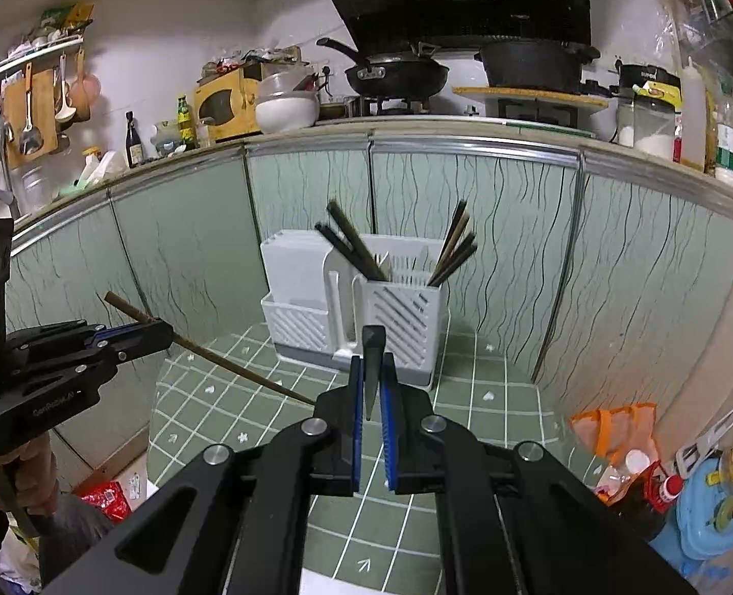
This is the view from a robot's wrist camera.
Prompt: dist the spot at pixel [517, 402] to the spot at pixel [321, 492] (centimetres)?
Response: 38.5 cm

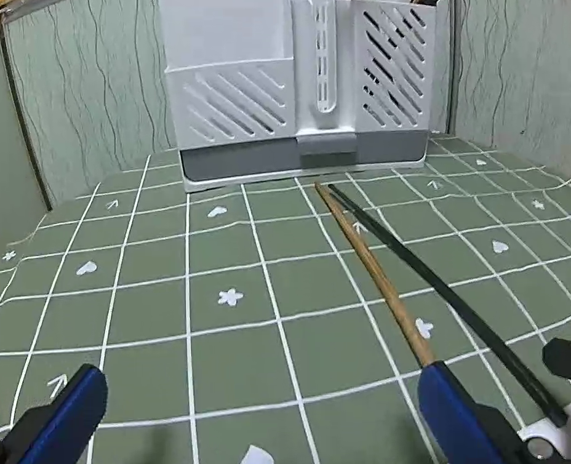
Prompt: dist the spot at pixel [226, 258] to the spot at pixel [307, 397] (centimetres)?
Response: 11.5 cm

